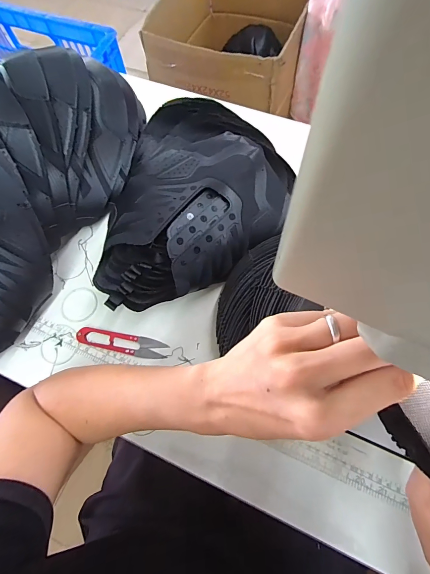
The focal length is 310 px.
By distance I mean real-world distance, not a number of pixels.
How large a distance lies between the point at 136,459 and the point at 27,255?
1.110ft

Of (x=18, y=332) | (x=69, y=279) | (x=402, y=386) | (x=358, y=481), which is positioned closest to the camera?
(x=402, y=386)

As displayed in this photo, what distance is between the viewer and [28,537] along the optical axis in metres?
0.22

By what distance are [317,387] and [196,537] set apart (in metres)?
0.42

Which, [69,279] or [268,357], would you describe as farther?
[69,279]

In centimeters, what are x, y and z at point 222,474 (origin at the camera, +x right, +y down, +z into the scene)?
(0.9, 21.1, 35.4)

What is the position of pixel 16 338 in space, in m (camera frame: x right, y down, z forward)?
(-0.251, 0.065, 0.397)

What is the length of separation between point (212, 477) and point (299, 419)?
0.25 meters

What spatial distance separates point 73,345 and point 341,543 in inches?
15.03

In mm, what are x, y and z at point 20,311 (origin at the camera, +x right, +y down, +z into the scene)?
(-232, 29, 374)

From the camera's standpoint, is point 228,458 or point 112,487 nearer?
point 228,458

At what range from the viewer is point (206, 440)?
0.38m

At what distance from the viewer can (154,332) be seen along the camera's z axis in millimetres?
418

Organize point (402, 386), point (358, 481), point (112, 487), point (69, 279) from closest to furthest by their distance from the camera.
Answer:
point (402, 386) → point (358, 481) → point (69, 279) → point (112, 487)

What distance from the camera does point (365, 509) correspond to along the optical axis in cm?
33.5

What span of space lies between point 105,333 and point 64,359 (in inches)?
2.49

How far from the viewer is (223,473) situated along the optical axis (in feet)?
1.17

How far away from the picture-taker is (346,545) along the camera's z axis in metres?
0.33

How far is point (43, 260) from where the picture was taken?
375 millimetres

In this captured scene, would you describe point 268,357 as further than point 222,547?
No

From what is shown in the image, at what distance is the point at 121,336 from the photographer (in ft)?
1.36

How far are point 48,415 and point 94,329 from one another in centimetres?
14.5

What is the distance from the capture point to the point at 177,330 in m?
0.42
